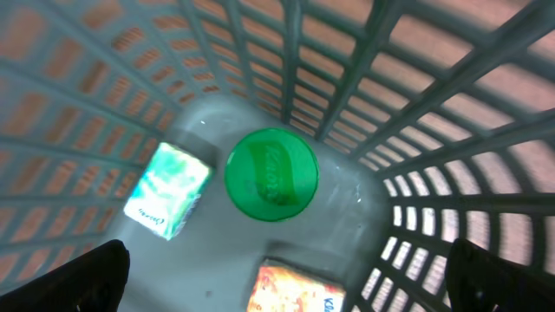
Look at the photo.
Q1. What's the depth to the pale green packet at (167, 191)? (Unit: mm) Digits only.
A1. 251

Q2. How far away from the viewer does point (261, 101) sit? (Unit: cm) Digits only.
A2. 25.4

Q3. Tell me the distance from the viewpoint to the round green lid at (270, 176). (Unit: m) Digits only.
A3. 0.180

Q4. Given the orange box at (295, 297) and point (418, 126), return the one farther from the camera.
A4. orange box at (295, 297)

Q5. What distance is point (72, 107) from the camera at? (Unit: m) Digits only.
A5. 0.172

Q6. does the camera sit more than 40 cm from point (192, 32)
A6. No.

